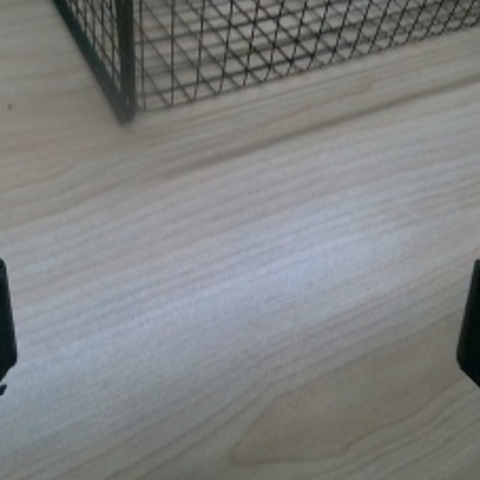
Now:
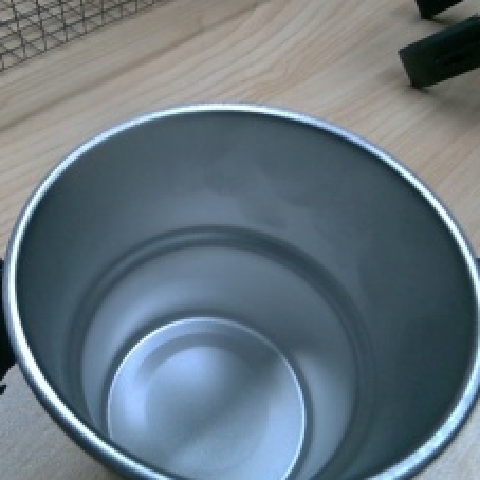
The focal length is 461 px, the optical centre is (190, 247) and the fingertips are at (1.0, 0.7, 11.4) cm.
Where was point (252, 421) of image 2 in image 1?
out of view
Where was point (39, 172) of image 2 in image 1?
[410, 160]
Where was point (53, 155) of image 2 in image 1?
[421, 147]
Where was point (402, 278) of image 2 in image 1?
out of view
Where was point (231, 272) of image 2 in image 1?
out of view
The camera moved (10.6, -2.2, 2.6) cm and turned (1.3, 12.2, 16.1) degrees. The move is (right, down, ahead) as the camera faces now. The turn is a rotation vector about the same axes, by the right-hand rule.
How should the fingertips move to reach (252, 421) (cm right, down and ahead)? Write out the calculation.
In image 1: out of view, so can't triangulate
Depth by eye ≈ 13.5 cm
Right of the camera = (x - centre x) * depth / focal length = (252 - 190) * 13.5 / 461 = 1.8 cm
Down from the camera = (y - centre y) * depth / focal length = (421 - 247) * 13.5 / 461 = 5.1 cm
From the fingertips = (right, down, depth) - fingertips = (1.8, 5.1, 13.5) - (1.0, 0.7, 11.4) = (0.8, 4.4, 2.1) cm
Between the fingers? no
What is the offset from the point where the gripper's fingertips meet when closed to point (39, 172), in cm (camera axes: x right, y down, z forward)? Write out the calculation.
In image 1: (410, 160)
Lens distortion: small
Without the rotation = (410, 160) rotated by (-1.3, -12.2, -16.1) degrees = (271, 136)
Parallax in x = 271 - 39 = 232 px
Pixels from centre = 271 - 190 = 81 px
Depth = (focal length * move right - pixels from centre * move ahead) / parallax = (461 * 10.6 - 81 * 2.6) / 232 = (4886.6 - 210.6) / 232 = 4676 / 232 = 20.2 cm
Right of the camera = (x - centre x) * depth / focal length = (39 - 190) * 20.2 / 461 = -6.6 cm
Down from the camera = (y - centre y) * depth / focal length = (172 - 247) * 20.2 / 461 = -3.3 cm
From the fingertips = (right, down, depth) - fingertips = (-6.6, -3.3, 20.2) - (1.0, 0.7, 11.4) = (-7.6, -4.0, 8.8) cm
Between the fingers? no
